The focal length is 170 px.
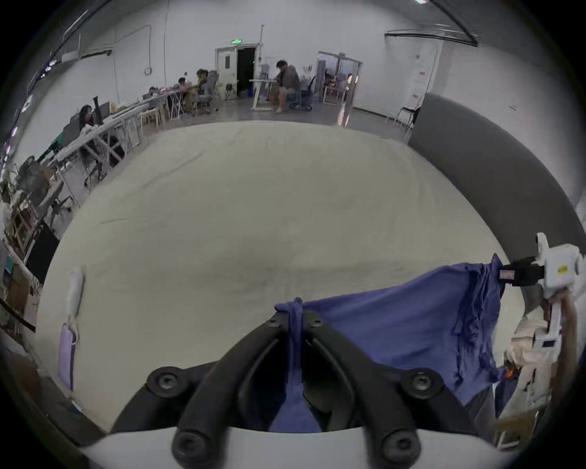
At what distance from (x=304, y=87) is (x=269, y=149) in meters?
4.284

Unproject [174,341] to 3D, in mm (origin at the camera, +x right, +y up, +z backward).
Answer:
(-201, -180, -212)

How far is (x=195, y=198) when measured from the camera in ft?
1.409

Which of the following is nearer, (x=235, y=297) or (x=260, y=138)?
(x=235, y=297)

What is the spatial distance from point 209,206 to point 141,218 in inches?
8.49

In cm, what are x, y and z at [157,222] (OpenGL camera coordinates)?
(-35.3, 3.3, -36.3)

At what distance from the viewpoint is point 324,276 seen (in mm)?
324

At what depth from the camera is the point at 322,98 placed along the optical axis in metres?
5.115

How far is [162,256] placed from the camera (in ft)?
1.013

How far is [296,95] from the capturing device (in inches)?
122.19

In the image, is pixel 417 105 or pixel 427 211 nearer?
pixel 427 211

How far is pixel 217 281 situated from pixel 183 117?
4.865 meters

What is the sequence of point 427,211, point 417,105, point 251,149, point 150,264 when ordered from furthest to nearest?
point 417,105 > point 251,149 > point 427,211 > point 150,264

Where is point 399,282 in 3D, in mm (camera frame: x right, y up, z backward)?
(232, -103, -325)

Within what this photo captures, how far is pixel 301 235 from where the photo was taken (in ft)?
1.255

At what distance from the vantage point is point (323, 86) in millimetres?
4774

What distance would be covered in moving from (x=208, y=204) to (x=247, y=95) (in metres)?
6.954

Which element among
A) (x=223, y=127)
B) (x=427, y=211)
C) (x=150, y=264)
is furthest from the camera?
(x=223, y=127)

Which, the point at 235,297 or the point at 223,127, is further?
the point at 223,127

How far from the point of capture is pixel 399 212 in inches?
19.00

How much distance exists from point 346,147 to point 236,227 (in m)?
0.711

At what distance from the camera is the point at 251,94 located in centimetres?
493.0

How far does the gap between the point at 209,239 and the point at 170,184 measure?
0.306 meters
